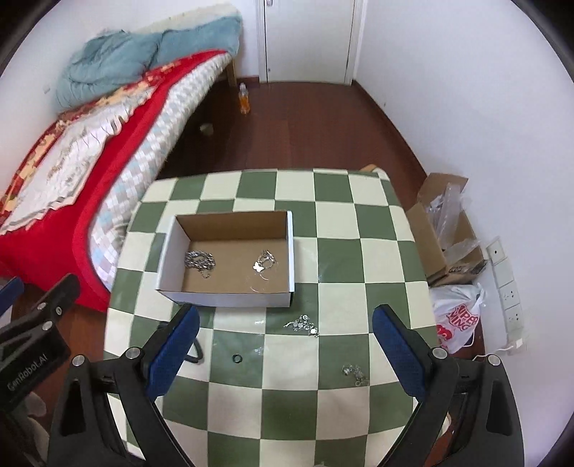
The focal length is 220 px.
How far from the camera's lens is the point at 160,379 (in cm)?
6.3

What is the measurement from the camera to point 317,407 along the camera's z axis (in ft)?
0.79

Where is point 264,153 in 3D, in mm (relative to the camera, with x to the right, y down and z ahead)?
(-114, -500, 1154)

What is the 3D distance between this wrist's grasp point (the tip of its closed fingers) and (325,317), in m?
0.20

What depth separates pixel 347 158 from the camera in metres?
1.16

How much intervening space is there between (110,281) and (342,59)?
2.39 m

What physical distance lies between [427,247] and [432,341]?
20.37 inches

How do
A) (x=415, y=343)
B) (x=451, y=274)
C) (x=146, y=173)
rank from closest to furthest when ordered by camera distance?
(x=415, y=343) → (x=146, y=173) → (x=451, y=274)

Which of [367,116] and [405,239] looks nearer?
[405,239]

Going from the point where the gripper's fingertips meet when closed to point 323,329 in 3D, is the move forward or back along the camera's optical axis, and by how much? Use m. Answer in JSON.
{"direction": "forward", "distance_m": 0.167}

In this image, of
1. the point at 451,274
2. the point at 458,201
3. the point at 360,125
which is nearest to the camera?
the point at 451,274

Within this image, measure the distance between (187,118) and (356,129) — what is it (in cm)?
111.1

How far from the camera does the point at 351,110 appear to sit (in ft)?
4.82

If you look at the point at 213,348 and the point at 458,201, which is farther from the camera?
the point at 458,201

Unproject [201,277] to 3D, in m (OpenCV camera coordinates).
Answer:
(-0.133, 0.053, 0.333)

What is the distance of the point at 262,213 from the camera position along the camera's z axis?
1.029ft

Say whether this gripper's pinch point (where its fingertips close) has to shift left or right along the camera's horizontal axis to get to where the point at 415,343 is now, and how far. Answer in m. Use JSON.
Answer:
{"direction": "right", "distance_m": 0.051}

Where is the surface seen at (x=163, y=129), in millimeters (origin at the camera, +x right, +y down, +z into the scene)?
(-400, -378, 576)

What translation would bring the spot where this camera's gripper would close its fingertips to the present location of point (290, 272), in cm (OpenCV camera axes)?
(0.5, -0.3, 13.5)

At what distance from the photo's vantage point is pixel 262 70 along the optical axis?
1659mm

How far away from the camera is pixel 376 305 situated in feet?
1.02

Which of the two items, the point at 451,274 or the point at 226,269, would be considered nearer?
the point at 226,269

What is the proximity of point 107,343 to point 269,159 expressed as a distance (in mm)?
1095

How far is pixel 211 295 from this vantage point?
0.845 ft

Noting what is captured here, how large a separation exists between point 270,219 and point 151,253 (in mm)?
232

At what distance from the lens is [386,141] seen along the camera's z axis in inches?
50.24

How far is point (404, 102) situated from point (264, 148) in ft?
3.17
